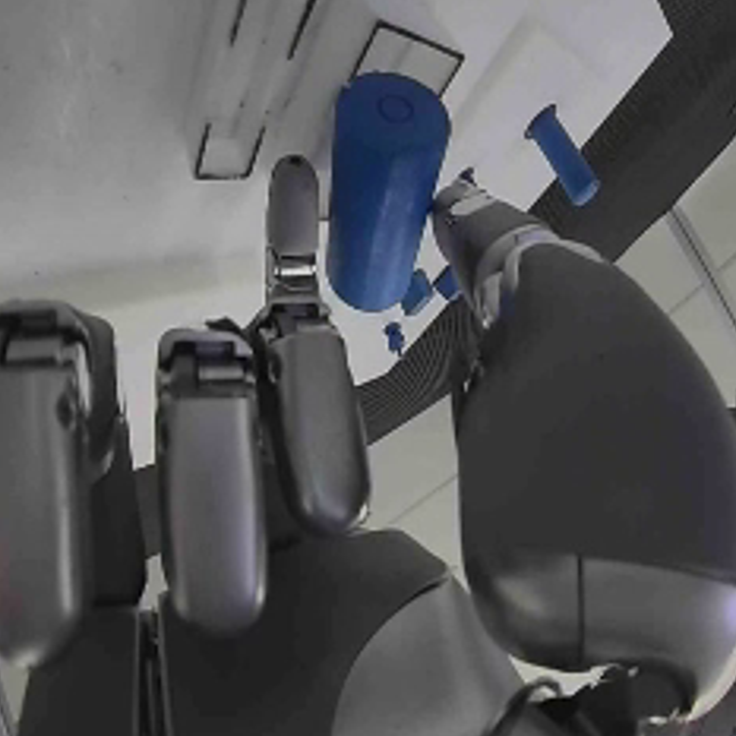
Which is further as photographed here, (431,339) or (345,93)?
(431,339)

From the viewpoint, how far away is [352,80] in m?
0.10

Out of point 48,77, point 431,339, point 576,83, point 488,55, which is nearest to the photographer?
point 48,77

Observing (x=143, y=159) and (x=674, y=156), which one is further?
(x=674, y=156)

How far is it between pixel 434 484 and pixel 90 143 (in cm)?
148.8

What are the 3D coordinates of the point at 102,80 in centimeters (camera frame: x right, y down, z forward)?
(-6.9, -5.7, 8.5)

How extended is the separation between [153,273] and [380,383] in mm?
410

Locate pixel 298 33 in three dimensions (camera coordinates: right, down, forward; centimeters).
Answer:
(-1.8, -6.7, 9.2)

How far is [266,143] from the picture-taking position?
12.6 cm

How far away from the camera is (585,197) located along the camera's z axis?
188 millimetres

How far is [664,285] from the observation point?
1.12 m

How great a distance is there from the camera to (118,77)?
0.09 meters

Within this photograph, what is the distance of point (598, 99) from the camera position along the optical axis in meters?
0.22

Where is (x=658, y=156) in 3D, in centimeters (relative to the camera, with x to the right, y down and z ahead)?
(39.0, -21.4, 45.4)

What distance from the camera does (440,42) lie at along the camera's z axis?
0.350 ft

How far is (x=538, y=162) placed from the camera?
244mm

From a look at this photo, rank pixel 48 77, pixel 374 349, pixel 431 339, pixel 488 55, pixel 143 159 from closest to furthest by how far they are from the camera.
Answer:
pixel 48 77, pixel 143 159, pixel 488 55, pixel 374 349, pixel 431 339

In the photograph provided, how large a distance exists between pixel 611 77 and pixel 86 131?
270 mm

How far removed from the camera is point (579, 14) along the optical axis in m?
0.15

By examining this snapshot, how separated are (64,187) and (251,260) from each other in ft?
0.28

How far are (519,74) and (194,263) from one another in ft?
0.52

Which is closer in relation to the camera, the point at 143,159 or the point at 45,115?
the point at 45,115

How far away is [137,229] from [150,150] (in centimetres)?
2.9
